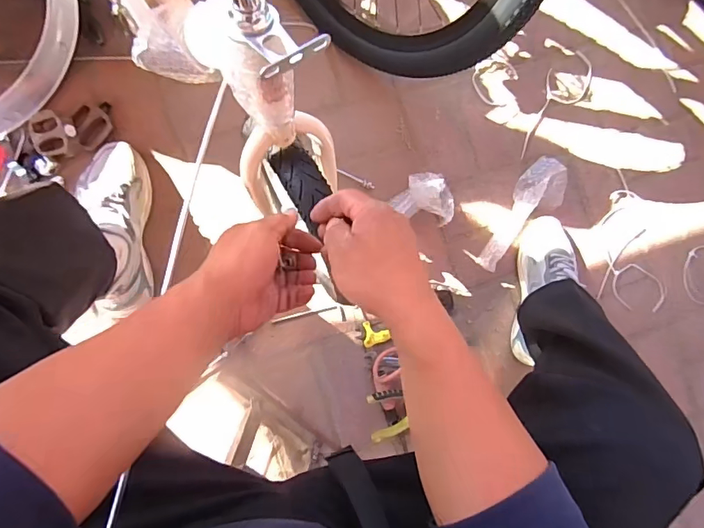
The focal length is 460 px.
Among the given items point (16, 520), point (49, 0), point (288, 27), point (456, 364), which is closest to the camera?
point (16, 520)

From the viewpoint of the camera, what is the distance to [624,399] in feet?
1.46

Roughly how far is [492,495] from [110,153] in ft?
2.36

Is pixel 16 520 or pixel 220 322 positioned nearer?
pixel 16 520

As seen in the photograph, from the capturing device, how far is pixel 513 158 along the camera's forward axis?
893 mm

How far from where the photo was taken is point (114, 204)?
2.306ft

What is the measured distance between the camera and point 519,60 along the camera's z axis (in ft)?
2.95

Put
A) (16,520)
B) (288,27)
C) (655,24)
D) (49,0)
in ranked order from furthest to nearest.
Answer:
(655,24)
(288,27)
(49,0)
(16,520)

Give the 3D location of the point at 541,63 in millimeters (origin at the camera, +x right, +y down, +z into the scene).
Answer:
(384, -406, 903)

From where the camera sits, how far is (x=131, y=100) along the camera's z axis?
0.80 meters

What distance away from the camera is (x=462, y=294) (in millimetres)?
867

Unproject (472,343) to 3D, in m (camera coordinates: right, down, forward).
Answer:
(0.228, 0.149, 0.861)

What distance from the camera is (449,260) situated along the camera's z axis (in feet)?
2.86

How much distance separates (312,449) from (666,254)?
789 millimetres

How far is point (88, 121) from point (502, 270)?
0.75 meters

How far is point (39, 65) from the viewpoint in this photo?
2.465ft

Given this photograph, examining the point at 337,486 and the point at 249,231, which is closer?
the point at 249,231

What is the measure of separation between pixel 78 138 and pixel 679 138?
1.14 metres

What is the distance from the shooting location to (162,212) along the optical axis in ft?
2.66

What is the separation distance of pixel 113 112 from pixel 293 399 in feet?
1.85

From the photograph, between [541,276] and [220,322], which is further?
[541,276]

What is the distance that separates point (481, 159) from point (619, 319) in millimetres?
424

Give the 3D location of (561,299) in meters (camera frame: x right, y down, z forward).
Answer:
(0.323, 0.054, 0.696)
